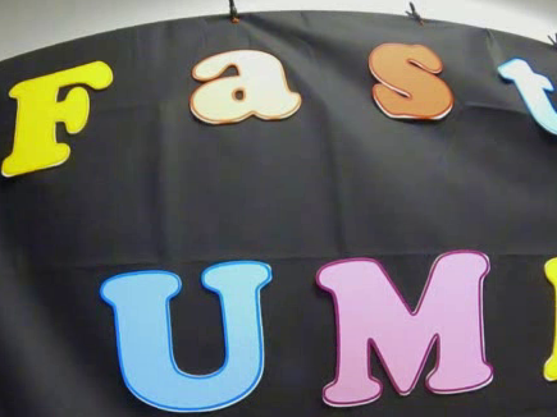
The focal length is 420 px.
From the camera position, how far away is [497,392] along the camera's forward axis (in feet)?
2.084

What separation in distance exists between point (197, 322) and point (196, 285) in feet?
0.260

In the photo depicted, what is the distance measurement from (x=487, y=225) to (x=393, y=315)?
29.0 cm

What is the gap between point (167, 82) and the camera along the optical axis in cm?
88.8

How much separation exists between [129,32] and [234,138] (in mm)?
468

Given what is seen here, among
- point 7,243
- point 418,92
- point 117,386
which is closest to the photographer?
point 117,386

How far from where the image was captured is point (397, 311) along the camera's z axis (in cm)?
72.3

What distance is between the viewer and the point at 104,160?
81.4 cm

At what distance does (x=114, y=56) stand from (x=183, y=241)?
57.6 centimetres

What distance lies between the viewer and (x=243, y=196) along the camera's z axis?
0.804 metres

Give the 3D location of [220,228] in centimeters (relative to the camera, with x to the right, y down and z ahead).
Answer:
(-11.0, 4.3, 77.8)

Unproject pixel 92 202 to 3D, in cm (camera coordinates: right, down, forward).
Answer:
(-37.5, -2.5, 78.1)

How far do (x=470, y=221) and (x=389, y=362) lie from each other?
0.353 m

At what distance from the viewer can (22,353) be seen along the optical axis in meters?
0.660

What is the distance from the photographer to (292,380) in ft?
2.248

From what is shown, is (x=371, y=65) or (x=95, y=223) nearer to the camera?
(x=95, y=223)

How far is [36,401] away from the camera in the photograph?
628 millimetres

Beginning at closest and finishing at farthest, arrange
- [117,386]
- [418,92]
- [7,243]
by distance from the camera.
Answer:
1. [117,386]
2. [7,243]
3. [418,92]

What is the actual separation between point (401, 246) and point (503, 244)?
0.225 meters

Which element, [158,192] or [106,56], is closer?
[158,192]

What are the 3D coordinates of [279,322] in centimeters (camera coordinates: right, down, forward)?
(0.6, 23.5, 72.1)

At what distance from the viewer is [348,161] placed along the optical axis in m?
0.832

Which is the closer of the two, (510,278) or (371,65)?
(510,278)
